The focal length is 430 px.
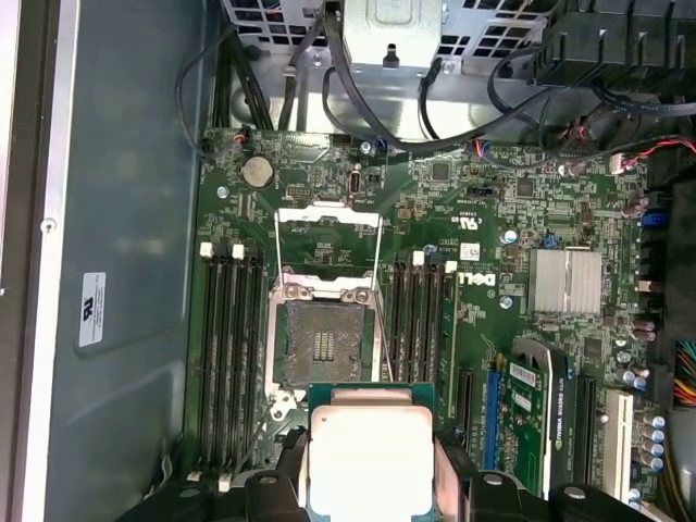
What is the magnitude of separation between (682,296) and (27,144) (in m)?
0.33

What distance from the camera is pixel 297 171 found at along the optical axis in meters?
0.29

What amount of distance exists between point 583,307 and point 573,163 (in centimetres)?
9.6

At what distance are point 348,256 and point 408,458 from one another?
0.16 meters

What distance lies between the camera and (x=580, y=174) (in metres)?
0.29

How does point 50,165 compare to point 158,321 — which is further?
point 158,321

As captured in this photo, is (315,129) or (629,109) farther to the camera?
(315,129)

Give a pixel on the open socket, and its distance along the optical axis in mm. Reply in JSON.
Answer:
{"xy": [325, 343], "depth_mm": 287}

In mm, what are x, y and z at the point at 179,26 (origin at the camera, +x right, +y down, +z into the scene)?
(-97, -139, 247)

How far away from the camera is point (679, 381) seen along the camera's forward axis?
26.5cm

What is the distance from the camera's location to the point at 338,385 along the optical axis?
0.515 ft

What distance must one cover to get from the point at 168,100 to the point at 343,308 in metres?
0.16

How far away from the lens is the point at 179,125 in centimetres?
25.8

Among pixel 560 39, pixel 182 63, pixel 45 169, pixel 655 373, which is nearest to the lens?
pixel 45 169

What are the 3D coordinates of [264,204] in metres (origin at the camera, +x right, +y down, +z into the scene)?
(-0.055, -0.042, 0.291)

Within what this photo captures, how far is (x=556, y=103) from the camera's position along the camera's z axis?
0.939 ft

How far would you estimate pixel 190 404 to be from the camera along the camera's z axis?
0.29m

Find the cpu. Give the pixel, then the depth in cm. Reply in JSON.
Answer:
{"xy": [370, 450], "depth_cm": 14.8}

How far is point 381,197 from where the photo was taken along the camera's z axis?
292 millimetres
